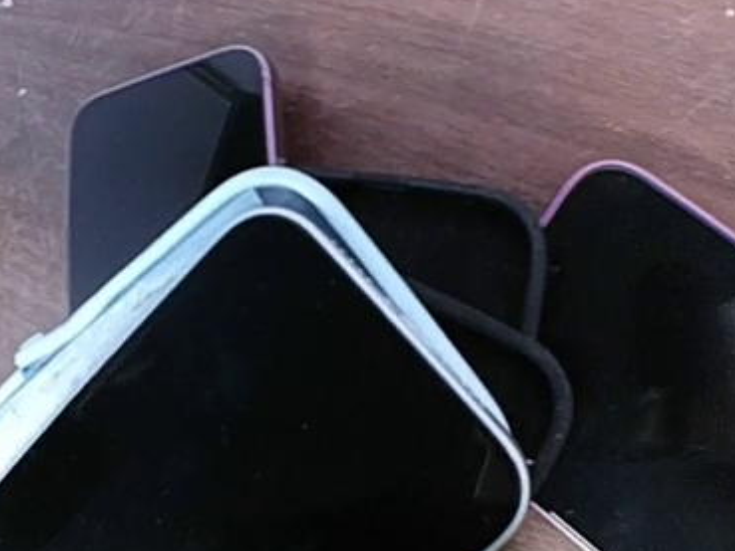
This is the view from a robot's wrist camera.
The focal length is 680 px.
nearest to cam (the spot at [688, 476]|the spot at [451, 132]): The spot at [688, 476]
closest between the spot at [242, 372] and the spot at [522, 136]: The spot at [242, 372]
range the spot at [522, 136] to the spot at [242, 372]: 8.7cm
